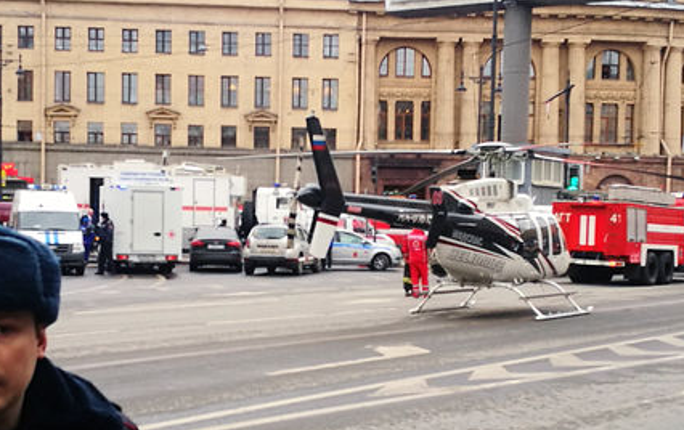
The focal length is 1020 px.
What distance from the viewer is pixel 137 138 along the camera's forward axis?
65.1m

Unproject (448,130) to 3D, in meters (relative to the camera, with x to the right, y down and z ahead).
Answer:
(6.81, -5.35, 65.02)

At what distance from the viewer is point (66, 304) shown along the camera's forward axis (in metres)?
20.3

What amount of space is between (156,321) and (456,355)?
5.93 meters

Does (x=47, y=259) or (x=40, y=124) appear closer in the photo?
(x=47, y=259)

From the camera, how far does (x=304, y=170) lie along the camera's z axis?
209ft

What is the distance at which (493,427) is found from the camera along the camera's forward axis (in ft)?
28.5

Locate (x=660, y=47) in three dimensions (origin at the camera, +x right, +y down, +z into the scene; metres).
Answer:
(21.36, -11.25, 67.94)

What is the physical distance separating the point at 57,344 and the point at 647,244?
23.2 meters

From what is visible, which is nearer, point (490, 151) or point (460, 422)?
point (460, 422)

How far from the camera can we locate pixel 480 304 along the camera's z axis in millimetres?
21798

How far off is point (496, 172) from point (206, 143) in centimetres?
4042

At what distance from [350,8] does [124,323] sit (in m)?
50.5

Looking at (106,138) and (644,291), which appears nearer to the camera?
(644,291)

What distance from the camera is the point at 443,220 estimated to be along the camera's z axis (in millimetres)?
18403

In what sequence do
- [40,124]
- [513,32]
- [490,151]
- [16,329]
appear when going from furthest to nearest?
[40,124] > [513,32] > [490,151] > [16,329]

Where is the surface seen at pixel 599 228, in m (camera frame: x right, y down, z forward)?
(8.01, 0.42, 31.41)

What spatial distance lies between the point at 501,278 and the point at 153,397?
1038cm

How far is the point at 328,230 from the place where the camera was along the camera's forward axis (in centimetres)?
1953

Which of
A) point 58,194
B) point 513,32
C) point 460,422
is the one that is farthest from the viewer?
point 513,32

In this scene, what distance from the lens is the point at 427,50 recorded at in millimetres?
66535

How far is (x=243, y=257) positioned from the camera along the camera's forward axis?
3383cm

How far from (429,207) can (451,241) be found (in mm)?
739
